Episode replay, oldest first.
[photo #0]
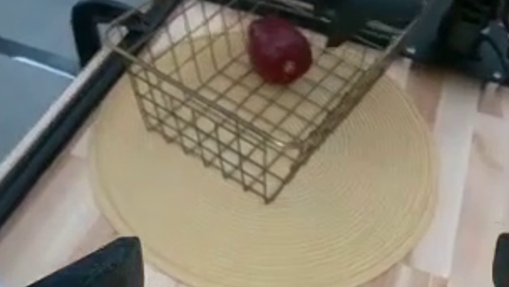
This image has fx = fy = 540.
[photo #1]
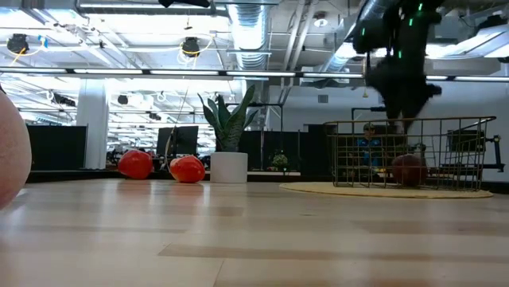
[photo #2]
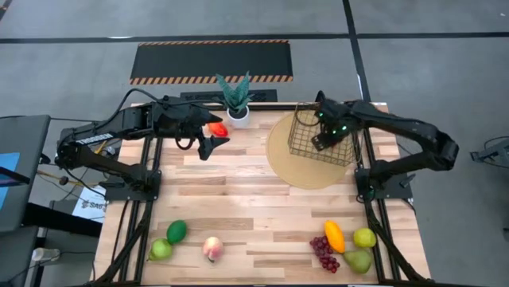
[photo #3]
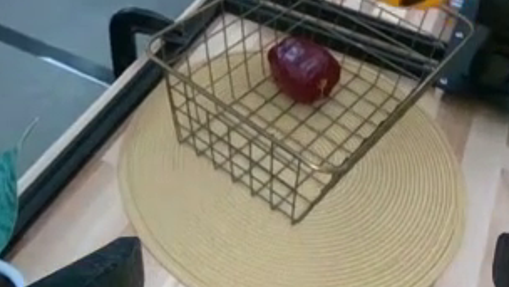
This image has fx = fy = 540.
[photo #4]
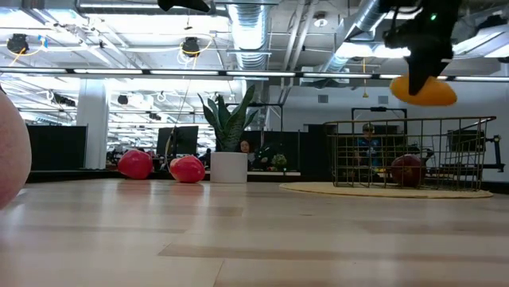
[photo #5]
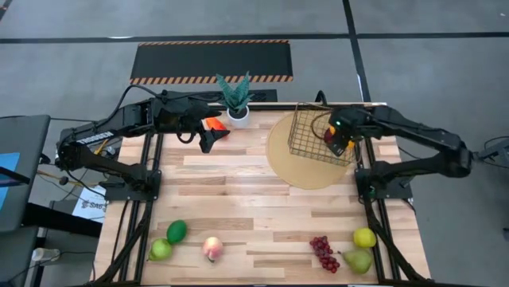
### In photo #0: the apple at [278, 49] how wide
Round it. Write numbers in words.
Seven centimetres

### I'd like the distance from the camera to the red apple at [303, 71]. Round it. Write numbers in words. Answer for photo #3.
Sixty-one centimetres

